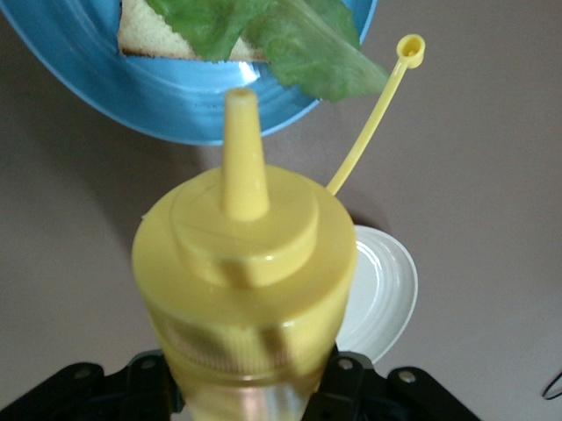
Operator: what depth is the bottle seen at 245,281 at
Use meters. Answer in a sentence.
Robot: The camera sees the bottle seen at 245,281 at a depth of 0.073 m.
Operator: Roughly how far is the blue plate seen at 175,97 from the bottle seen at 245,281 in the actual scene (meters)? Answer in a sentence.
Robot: The direct distance between the blue plate seen at 175,97 and the bottle seen at 245,281 works out to 0.169 m.
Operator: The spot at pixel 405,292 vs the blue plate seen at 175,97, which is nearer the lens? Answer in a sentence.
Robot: Comparing the spot at pixel 405,292 with the blue plate seen at 175,97, the nearer to the camera is the blue plate seen at 175,97.
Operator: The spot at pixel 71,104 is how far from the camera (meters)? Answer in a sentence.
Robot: The range from the camera to the spot at pixel 71,104 is 0.203 m.
